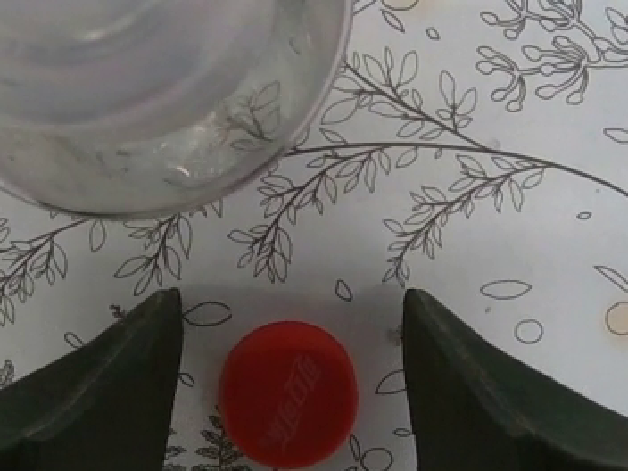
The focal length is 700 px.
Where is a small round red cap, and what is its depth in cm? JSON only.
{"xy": [286, 398], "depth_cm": 14.6}
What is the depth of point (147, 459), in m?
0.118
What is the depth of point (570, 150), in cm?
15.6
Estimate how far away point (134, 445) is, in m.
0.109
